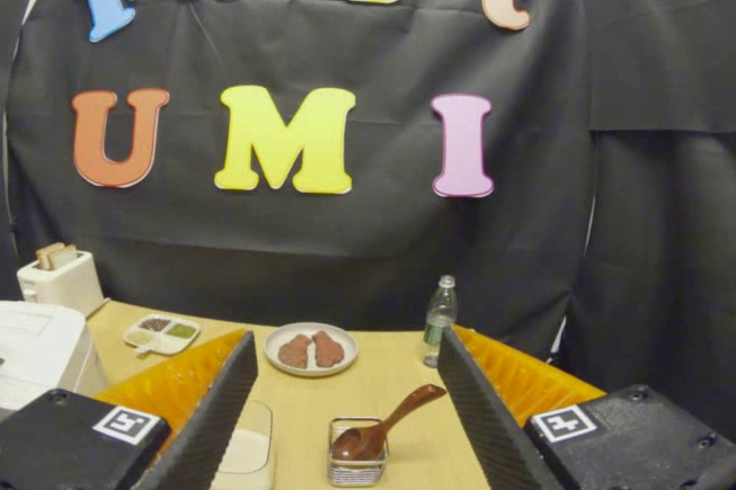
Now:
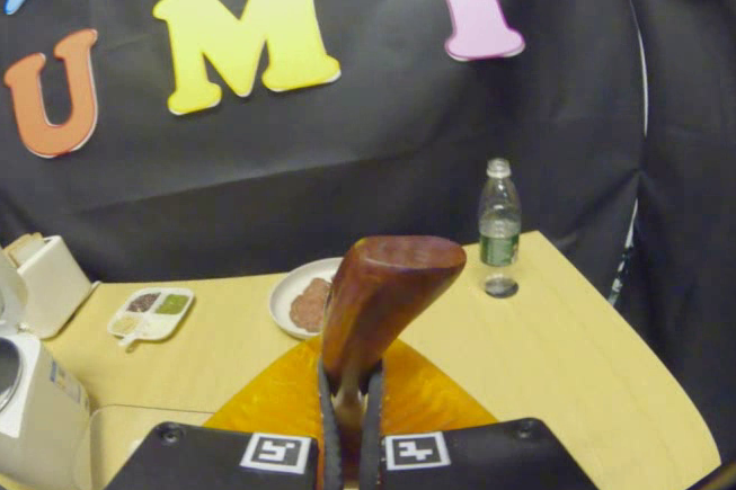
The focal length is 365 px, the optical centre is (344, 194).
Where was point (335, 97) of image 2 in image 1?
[342, 205]
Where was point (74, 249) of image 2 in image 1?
[98, 267]
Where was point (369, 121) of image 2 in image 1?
[363, 227]
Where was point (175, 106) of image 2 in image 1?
[219, 181]
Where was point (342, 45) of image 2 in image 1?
[357, 167]
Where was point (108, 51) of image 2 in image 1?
[175, 115]
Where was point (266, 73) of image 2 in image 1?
[296, 176]
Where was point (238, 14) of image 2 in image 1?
[286, 121]
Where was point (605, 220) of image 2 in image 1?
[536, 328]
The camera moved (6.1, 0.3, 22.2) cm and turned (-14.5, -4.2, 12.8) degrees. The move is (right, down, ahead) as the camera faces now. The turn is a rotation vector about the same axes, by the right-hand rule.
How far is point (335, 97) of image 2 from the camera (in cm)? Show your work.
In image 1: (342, 205)
Lens distortion: too large to triangulate
Depth by eye ≈ 66.6 cm
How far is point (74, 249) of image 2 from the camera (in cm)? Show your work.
In image 1: (98, 267)
Lens distortion: too large to triangulate
Depth by eye ≈ 69.0 cm
